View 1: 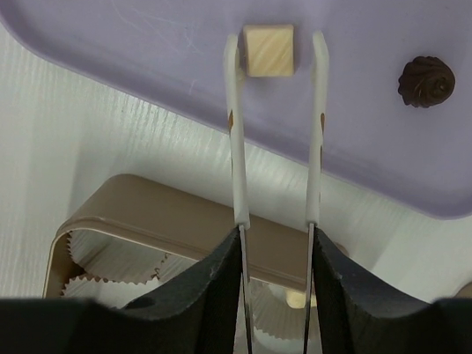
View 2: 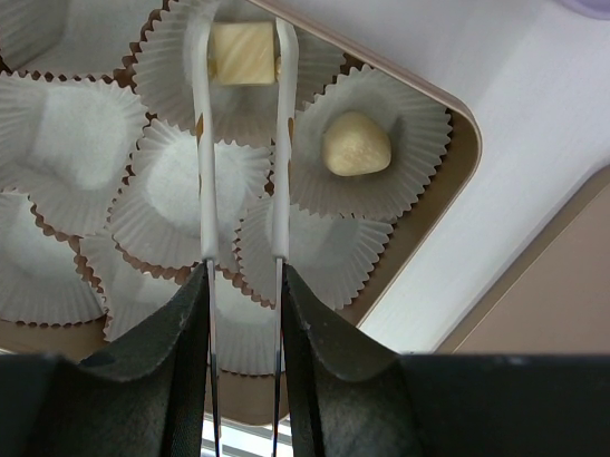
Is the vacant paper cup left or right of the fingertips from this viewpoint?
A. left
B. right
A
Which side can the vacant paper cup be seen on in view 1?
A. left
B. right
A
